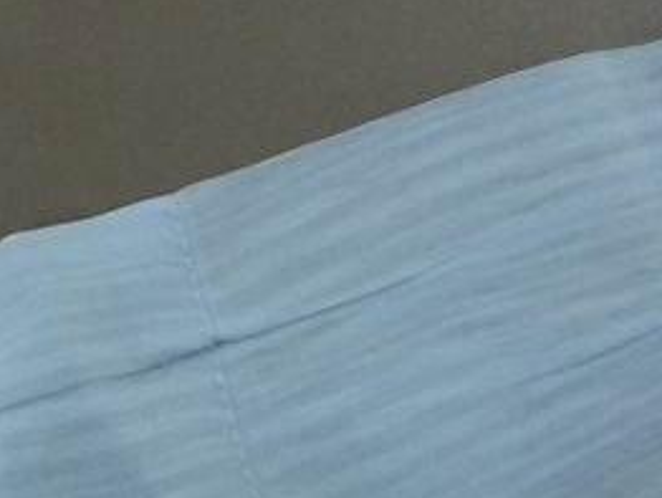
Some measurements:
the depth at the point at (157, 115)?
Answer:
Roughly 19.7cm.
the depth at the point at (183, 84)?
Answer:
Roughly 20.0cm.
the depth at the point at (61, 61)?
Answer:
Roughly 19.6cm.
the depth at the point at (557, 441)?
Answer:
Roughly 19.1cm.
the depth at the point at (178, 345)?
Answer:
Roughly 18.4cm.
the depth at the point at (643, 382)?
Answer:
Roughly 19.7cm.
